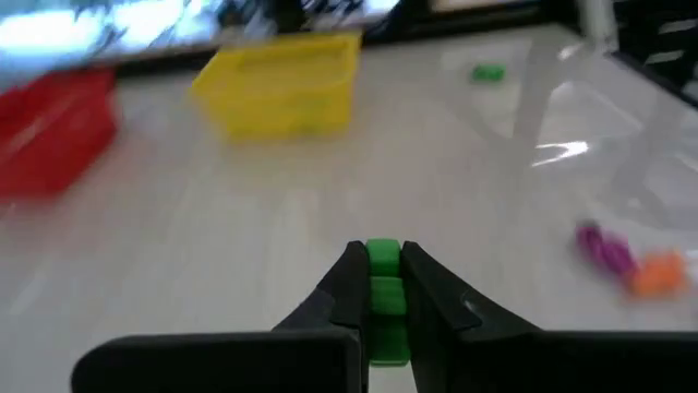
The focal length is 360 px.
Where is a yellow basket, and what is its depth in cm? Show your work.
Location: (273, 88)
Endpoints: (195, 97), (352, 80)
Span in pixels = √((352 − 195)² + (97 − 80)²) = 158 px
Real span ≈ 13.8 cm
Distance from the camera = focal length × real span / span in pixels = 360 × 13.8 / 158 = 31.4 cm
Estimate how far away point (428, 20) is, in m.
0.488
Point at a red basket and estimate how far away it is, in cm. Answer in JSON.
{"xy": [55, 123], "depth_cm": 30.0}
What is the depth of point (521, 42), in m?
0.464
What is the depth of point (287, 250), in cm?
23.5
